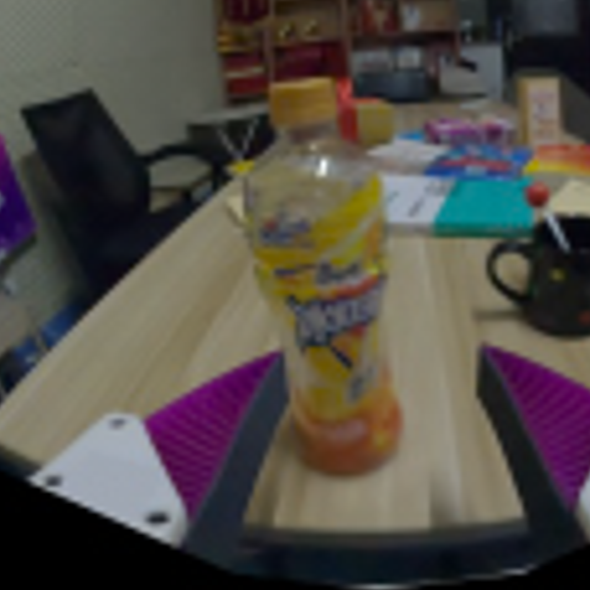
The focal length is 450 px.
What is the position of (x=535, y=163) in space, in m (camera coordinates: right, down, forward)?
(0.430, -0.223, 0.705)

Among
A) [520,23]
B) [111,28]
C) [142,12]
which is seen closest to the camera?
[111,28]

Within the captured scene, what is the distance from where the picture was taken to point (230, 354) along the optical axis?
0.404 metres

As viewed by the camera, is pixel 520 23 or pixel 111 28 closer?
pixel 111 28

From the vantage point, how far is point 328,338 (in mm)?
218

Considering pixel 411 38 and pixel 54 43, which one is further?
pixel 411 38

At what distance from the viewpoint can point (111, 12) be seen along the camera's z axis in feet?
6.016

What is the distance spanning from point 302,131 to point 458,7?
3352mm

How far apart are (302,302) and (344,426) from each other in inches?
3.43

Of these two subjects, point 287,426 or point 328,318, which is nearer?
point 328,318

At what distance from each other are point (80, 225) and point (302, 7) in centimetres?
259.0

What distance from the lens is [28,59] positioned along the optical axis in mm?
1411

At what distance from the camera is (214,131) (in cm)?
275.3

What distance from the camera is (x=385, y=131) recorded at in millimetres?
973

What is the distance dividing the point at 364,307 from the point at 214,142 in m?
2.799

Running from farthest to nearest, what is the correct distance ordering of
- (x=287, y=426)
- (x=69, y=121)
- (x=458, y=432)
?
(x=69, y=121), (x=287, y=426), (x=458, y=432)

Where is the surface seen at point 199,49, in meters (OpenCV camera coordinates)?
(-0.731, -1.641, 2.772)

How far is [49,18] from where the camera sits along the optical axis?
144.8 centimetres

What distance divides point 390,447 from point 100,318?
0.358m

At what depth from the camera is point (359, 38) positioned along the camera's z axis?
2879 millimetres

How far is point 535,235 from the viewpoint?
357 mm

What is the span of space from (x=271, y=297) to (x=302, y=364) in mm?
41

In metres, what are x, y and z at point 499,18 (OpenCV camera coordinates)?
(1.561, -2.111, 2.775)
